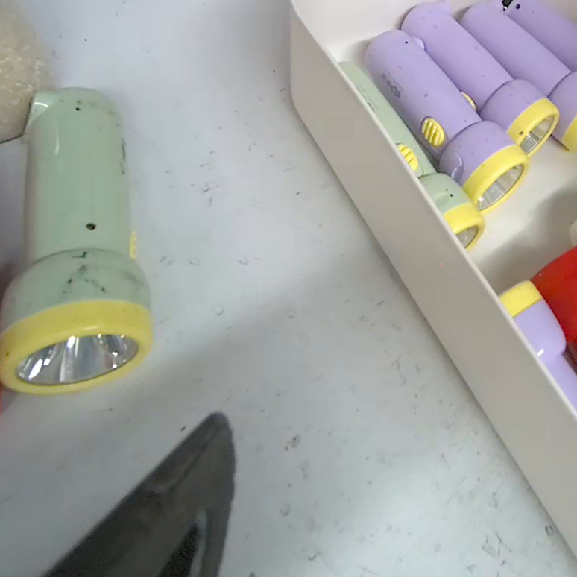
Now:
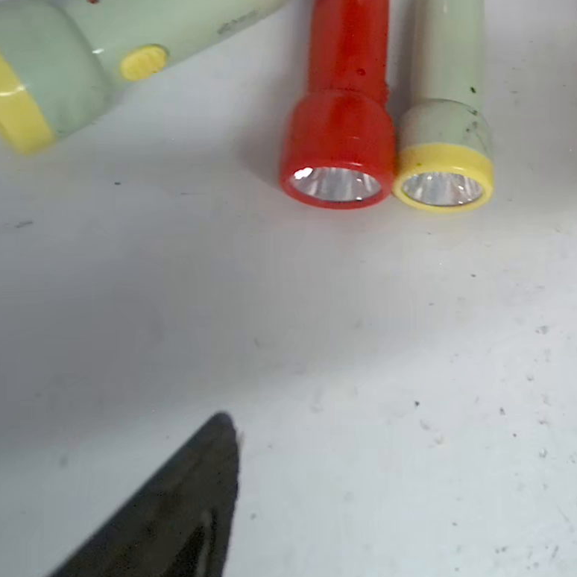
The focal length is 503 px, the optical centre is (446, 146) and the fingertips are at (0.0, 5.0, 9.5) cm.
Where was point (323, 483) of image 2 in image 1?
out of view
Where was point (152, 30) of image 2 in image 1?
out of view
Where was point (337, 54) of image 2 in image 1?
out of view
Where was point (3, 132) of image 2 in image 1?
out of view
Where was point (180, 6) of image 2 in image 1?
out of view
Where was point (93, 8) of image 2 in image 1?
out of view
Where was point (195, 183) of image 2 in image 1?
out of view
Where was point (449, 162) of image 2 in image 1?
[51, 331]
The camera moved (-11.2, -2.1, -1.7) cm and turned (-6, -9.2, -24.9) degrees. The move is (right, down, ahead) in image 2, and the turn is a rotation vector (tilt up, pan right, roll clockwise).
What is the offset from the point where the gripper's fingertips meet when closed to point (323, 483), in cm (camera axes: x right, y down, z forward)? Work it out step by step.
In image 1: out of view, so can't triangulate
Depth by eye: about 18.3 cm
Right of the camera: about -4.5 cm
Down from the camera: about 11.5 cm
Offset = (right, down, depth) - fingertips = (-4.5, 11.5, 18.3) - (0.0, 5.0, 9.5) = (-4.5, 6.5, 8.8) cm
Would the fingertips close on that exact spot? no
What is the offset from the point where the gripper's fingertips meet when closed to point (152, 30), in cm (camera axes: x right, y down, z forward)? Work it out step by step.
In image 1: out of view, so can't triangulate
Depth by eye: about 18.5 cm
Right of the camera: about -10.8 cm
Down from the camera: about -4.0 cm
Offset = (right, down, depth) - fingertips = (-10.8, -4.0, 18.5) - (0.0, 5.0, 9.5) = (-10.8, -9.0, 9.0) cm
Would the fingertips close on that exact spot? no
